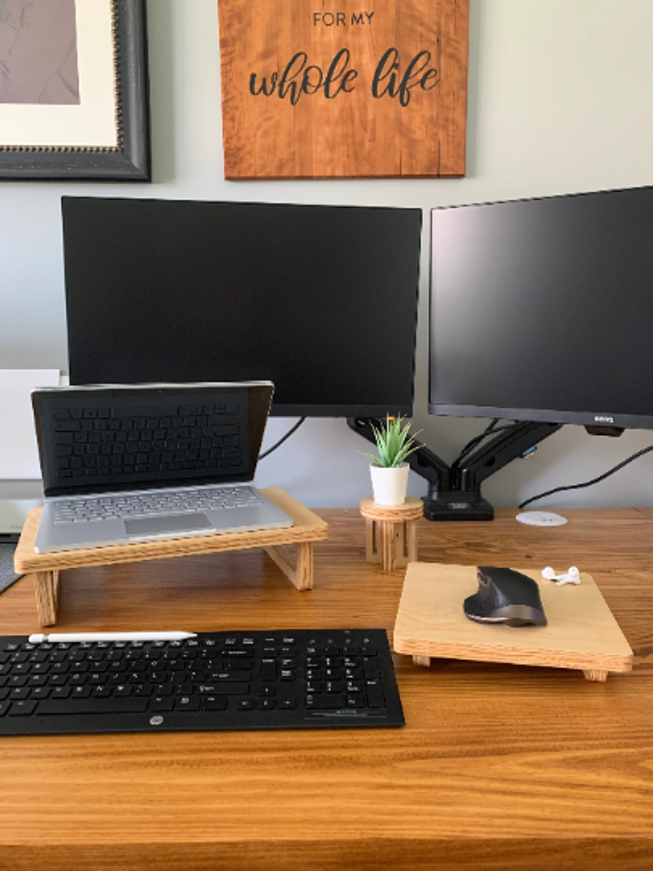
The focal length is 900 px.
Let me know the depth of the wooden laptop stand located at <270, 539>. About 1.09 meters
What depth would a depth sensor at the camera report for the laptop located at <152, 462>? About 1.19 meters
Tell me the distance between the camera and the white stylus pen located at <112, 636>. About 0.96 meters
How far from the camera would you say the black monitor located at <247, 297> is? About 1.30 meters
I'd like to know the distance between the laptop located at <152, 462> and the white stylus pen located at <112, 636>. About 0.29 meters
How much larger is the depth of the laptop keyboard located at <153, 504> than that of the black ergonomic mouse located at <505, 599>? About 0.20 meters
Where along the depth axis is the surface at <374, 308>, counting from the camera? About 1.33 meters
